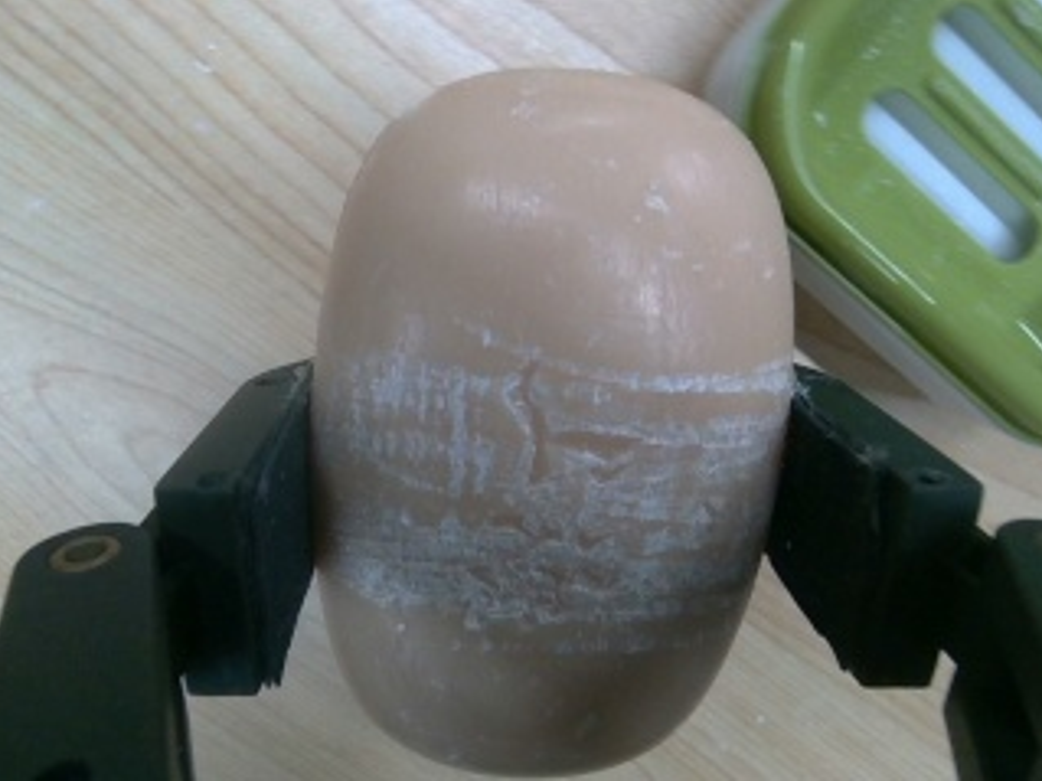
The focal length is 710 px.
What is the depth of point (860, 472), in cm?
7.3
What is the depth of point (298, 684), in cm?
15.6
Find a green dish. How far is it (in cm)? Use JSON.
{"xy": [994, 207], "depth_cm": 12.9}
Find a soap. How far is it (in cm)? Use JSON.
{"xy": [556, 403], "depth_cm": 6.9}
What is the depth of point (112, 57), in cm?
12.6
